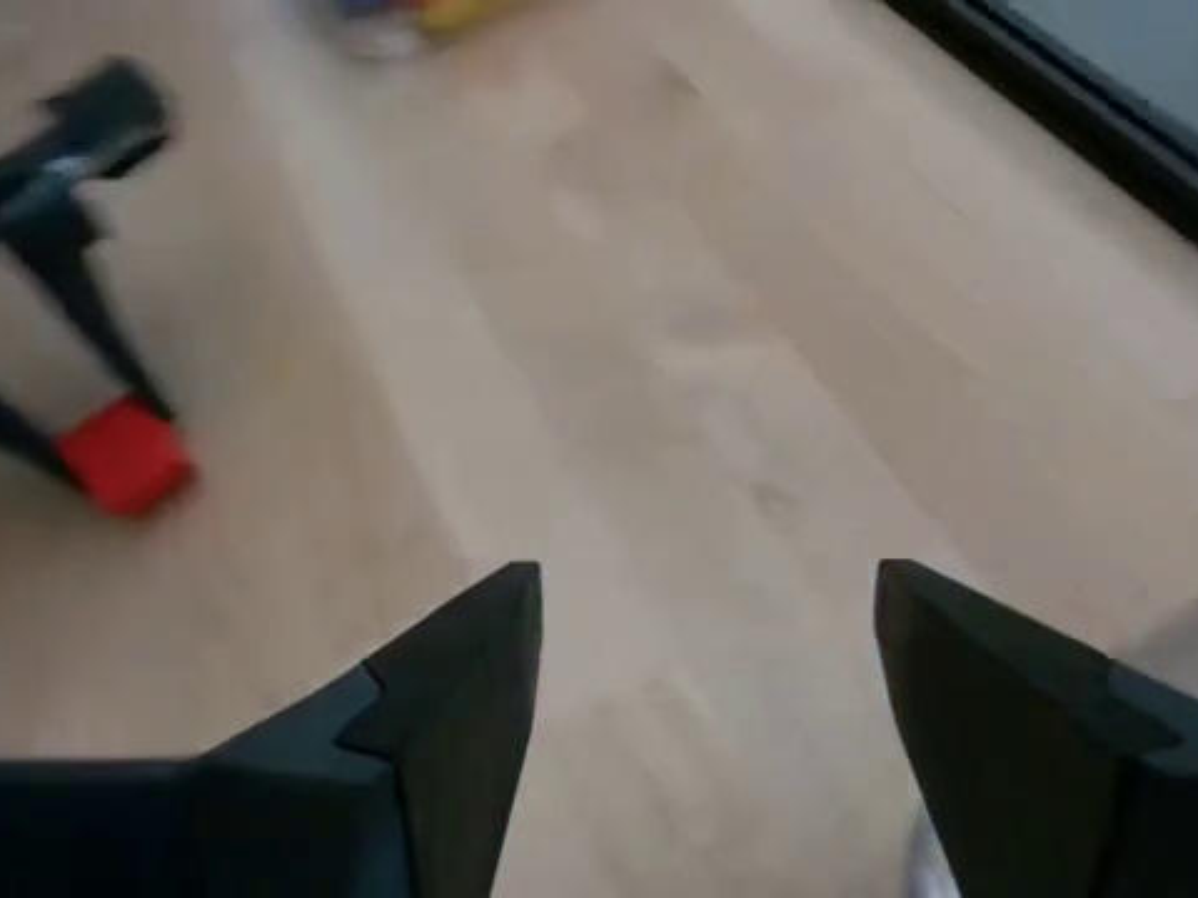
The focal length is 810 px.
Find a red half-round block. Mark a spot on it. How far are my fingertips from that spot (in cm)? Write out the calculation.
Where the fingertips would meet: pixel (717, 589), depth ~ 10.9 cm
Red half-round block: pixel (121, 450), depth ~ 27.3 cm
Forward = object depth - fingertip depth = 27.3 - 10.9 = 16.4 cm
Right of the fingertips ~ -18.7 cm
Down from the fingertips ~ -1.9 cm
Straight-line distance = sqrt(forward**2 + right**2 + down**2) = sqrt(16.4**2 + (-18.7)**2 + (-1.9)**2) = 24.9 cm
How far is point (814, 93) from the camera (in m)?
0.370
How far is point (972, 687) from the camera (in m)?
0.081
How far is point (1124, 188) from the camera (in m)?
0.325
